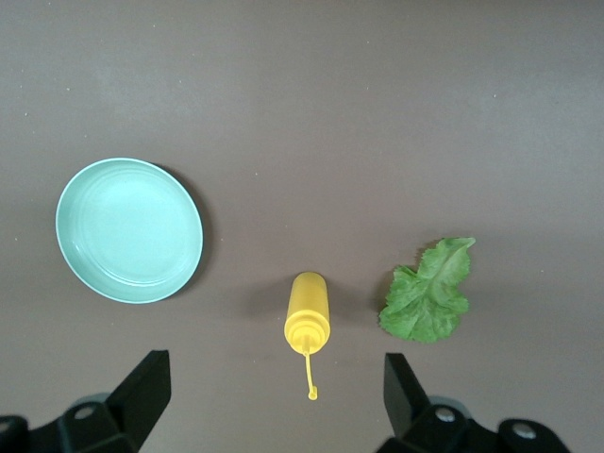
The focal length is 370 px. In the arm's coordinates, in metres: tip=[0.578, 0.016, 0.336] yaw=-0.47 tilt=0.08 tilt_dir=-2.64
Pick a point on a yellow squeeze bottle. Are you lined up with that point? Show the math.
Yellow squeeze bottle: pixel (308, 311)
Spot straight below the gripper: (304, 227)
Offset right in the image ≈ 0.008 m
Offset up in the image ≈ -0.052 m
Image right, in the arm's axes = (cos(yaw), sin(yaw)) = (cos(-0.47), sin(-0.47)) = (0.892, -0.453)
Image up, in the arm's axes = (-sin(yaw), cos(yaw)) = (0.453, 0.892)
Move = offset right * image right + offset up * image up = 0.008 * (0.892, -0.453) + (-0.052) * (0.453, 0.892) = (-0.016, -0.050) m
Goal = tip + move = (0.578, 0.016) + (-0.016, -0.050) = (0.562, -0.034) m
Distance to move = sqrt((-0.016)^2 + (-0.050)^2) = 0.052 m
Lined up (within 0.02 m)? 0.052 >= 0.02, so no
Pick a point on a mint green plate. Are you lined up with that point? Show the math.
Mint green plate: pixel (129, 229)
Spot straight below the gripper: (304, 227)
Offset right in the image ≈ -0.240 m
Offset up in the image ≈ -0.001 m
Image right, in the arm's axes = (cos(yaw), sin(yaw)) = (cos(-0.47), sin(-0.47)) = (0.892, -0.453)
Image up, in the arm's axes = (-sin(yaw), cos(yaw)) = (0.453, 0.892)
Move = offset right * image right + offset up * image up = -0.240 * (0.892, -0.453) + (-0.001) * (0.453, 0.892) = (-0.215, 0.108) m
Goal = tip + move = (0.578, 0.016) + (-0.215, 0.108) = (0.363, 0.124) m
Distance to move = sqrt((-0.215)^2 + 0.108^2) = 0.241 m
Lined up (within 0.02 m)? 0.241 >= 0.02, so no
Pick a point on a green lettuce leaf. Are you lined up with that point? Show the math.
Green lettuce leaf: pixel (429, 291)
Spot straight below the gripper: (304, 227)
Offset right in the image ≈ 0.169 m
Offset up in the image ≈ -0.087 m
Image right, in the arm's axes = (cos(yaw), sin(yaw)) = (cos(-0.47), sin(-0.47)) = (0.892, -0.453)
Image up, in the arm's axes = (-sin(yaw), cos(yaw)) = (0.453, 0.892)
Move = offset right * image right + offset up * image up = 0.169 * (0.892, -0.453) + (-0.087) * (0.453, 0.892) = (0.111, -0.154) m
Goal = tip + move = (0.578, 0.016) + (0.111, -0.154) = (0.689, -0.138) m
Distance to move = sqrt(0.111^2 + (-0.154)^2) = 0.190 m
Lined up (within 0.02 m)? 0.190 >= 0.02, so no
